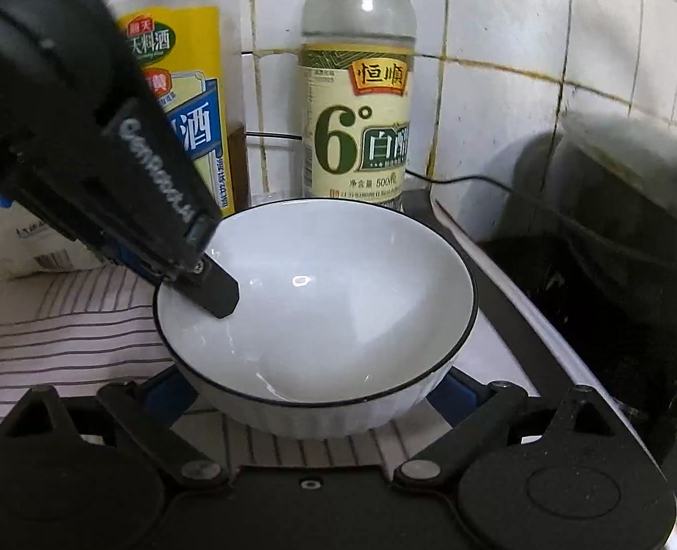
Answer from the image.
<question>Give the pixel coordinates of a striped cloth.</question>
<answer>40,332</answer>
